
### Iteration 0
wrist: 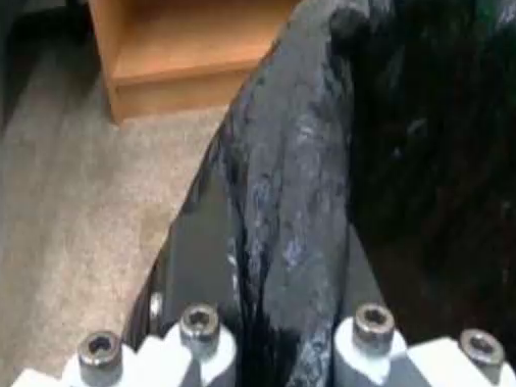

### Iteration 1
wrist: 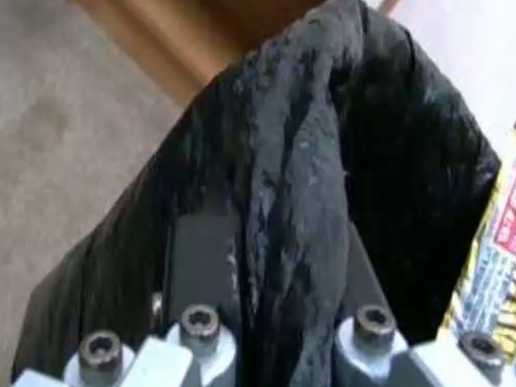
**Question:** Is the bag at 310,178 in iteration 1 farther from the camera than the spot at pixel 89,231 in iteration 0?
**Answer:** Nope.

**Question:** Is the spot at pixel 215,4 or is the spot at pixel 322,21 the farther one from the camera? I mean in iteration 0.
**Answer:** spot at pixel 215,4

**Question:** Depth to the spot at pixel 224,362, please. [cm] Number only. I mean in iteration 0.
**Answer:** 9.1

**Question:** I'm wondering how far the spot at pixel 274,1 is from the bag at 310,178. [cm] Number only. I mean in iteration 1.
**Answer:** 95.6

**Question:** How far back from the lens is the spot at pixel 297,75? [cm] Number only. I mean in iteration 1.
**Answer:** 14.0

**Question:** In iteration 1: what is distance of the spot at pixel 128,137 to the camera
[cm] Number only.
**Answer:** 68.1

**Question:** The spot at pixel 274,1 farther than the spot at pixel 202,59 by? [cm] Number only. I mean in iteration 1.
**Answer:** 22.3

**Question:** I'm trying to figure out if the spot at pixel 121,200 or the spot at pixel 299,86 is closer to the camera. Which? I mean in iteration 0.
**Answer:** spot at pixel 299,86

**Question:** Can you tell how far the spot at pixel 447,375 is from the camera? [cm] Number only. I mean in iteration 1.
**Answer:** 8.0

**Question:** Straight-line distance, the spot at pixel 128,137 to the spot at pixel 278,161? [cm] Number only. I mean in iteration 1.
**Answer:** 58.9

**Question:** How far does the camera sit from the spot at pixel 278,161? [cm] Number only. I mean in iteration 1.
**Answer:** 12.5

